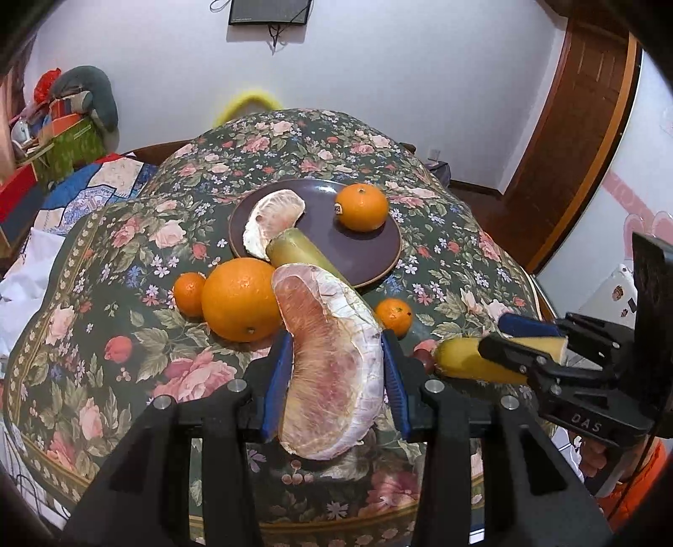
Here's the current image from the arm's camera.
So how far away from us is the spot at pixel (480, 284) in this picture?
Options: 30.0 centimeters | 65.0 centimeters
30.0 centimeters
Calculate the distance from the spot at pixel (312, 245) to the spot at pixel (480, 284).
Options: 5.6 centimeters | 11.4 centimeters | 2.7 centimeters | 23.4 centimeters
23.4 centimeters
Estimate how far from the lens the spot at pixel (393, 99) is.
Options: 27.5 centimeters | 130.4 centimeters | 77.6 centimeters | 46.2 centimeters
130.4 centimeters
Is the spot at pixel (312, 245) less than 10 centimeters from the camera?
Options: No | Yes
No
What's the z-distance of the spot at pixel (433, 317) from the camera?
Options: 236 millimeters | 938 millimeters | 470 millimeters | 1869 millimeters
236 millimeters
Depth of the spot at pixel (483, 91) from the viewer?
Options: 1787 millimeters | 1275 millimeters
1275 millimeters
